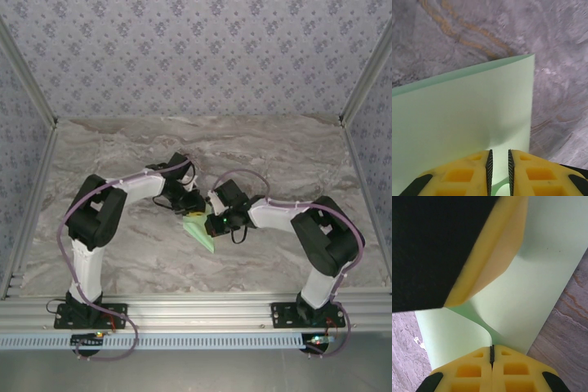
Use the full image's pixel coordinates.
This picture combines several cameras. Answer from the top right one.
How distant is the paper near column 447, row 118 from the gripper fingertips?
4.1 centimeters
